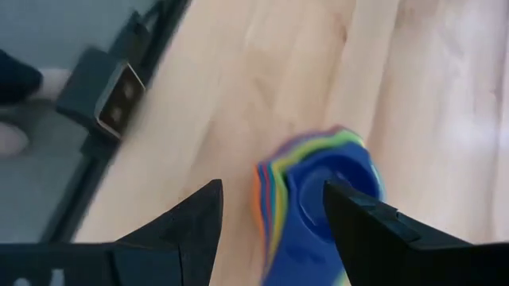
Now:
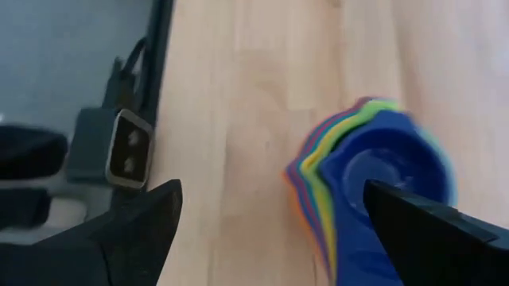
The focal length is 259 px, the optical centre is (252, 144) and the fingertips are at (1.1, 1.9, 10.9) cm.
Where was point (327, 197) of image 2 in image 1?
[285, 198]
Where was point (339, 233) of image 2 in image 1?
[285, 229]
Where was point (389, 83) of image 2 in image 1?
[363, 119]
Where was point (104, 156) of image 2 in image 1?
[95, 98]
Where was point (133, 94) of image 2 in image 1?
[139, 50]
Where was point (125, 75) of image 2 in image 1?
[138, 28]
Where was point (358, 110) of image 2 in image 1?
[332, 134]
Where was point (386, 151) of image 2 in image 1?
[341, 174]
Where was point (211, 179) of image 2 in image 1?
[184, 152]
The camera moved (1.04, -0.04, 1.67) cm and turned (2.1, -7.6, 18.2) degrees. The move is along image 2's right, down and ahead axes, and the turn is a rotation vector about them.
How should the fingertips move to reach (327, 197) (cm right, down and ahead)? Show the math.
Same point in image 1: (285, 198)
Lens distortion: small
Corrected for the turn = (285, 198) rotated by (-2.1, 7.6, -18.2) degrees = (338, 191)
Shift in x = 338 - 327 = 11 px
Pixels from centre = 338 - 252 = 86 px
Depth = (focal length * move right - pixels from centre * move ahead) / shift = (259 * 1.04 - 86 * 1.67) / 11 = (269.36 - 143.62) / 11 = 125.74 / 11 = 11.4 cm
Right of the camera = (x - centre x) * depth / focal length = (327 - 252) * 11.4 / 259 = 3.3 cm
Down from the camera = (y - centre y) * depth / focal length = (197 - 144) * 11.4 / 259 = 2.3 cm
From the fingertips = (right, down, depth) - fingertips = (3.3, 2.3, 11.4) - (1.1, 1.9, 10.9) = (2.2, 0.4, 0.5) cm
If I closed now, would that point be between the fingertips? maybe
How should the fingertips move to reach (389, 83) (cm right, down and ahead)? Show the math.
Same point in image 1: (363, 119)
Lens distortion: small
Corrected for the turn = (363, 119) rotated by (-2.1, 7.6, -18.2) degrees = (392, 86)
Shift in x = 392 - 389 = 3 px, too small to triangulate
Depth ~ 20.9 cm
Right of the camera = (x - centre x) * depth / focal length = (389 - 252) * 20.9 / 259 = 11.1 cm
Down from the camera = (y - centre y) * depth / focal length = (83 - 144) * 20.9 / 259 = -4.9 cm
From the fingertips = (right, down, depth) - fingertips = (11.1, -4.9, 20.9) - (1.1, 1.9, 10.9) = (10.0, -6.8, 10.0) cm
If I closed now, would that point be between the fingertips? no
